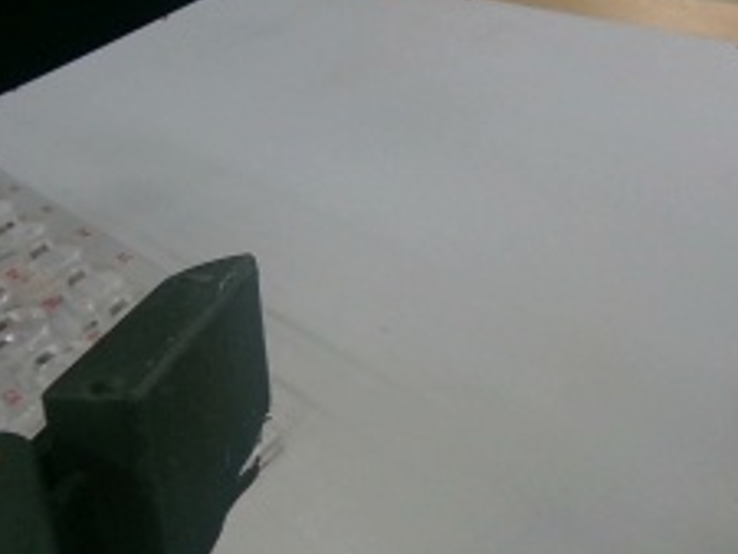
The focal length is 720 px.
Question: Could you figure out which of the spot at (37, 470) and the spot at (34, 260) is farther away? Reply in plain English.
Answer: Of the spot at (37, 470) and the spot at (34, 260), the one sitting further away is the spot at (34, 260).

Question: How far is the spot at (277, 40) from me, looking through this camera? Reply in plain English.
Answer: The estimated depth of the spot at (277, 40) from the camera is 50.9 cm.

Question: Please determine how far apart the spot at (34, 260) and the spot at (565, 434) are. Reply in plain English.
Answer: Straight-line distance, the spot at (34, 260) to the spot at (565, 434): 17.8 cm.

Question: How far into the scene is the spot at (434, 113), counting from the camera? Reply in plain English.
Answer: Measured from the camera, the spot at (434, 113) is 40.1 cm away.

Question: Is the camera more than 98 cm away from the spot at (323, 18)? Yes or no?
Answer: No.

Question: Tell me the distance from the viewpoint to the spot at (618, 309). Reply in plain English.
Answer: The z-distance from the camera to the spot at (618, 309) is 26.5 cm.

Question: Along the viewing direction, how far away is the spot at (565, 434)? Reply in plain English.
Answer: The range from the camera to the spot at (565, 434) is 22.9 cm.

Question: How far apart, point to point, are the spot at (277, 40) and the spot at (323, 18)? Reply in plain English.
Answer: As the crow flies, the spot at (277, 40) to the spot at (323, 18) is 4.3 cm.

